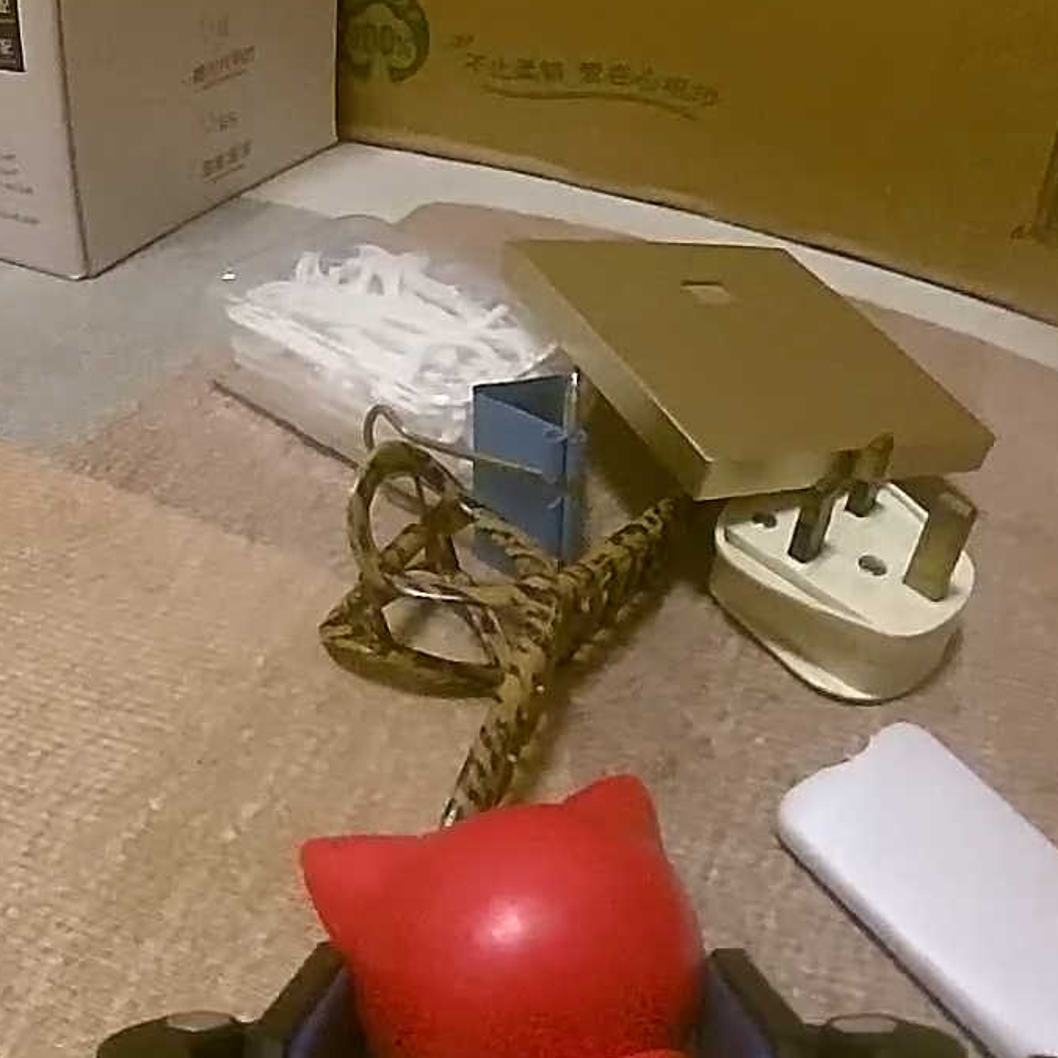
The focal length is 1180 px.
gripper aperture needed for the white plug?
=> ~5.1 cm.
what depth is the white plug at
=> ~21.2 cm.
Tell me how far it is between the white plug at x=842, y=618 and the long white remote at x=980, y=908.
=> ~6.1 cm.
